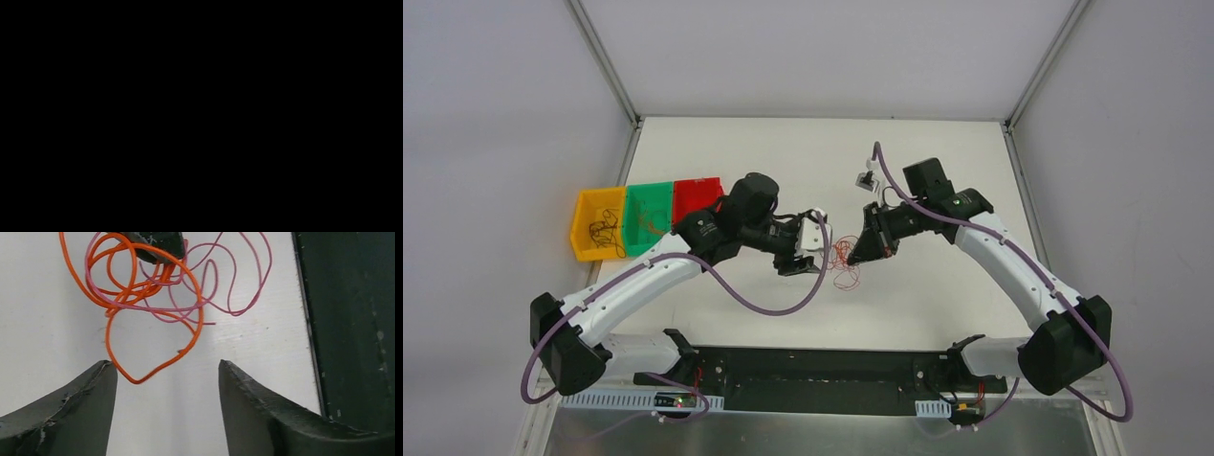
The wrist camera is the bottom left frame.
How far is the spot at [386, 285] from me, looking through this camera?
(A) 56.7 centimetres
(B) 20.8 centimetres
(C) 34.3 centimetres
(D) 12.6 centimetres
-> (C)
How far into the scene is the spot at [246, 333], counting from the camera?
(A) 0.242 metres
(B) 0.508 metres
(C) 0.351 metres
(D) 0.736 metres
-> (C)
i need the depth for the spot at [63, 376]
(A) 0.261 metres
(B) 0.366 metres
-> (B)
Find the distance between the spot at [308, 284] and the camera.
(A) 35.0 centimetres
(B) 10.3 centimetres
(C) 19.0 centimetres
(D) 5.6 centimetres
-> (A)
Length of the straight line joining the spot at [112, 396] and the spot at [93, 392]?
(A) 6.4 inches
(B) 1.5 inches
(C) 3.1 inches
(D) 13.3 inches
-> (B)
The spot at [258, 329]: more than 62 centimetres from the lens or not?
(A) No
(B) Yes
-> (A)
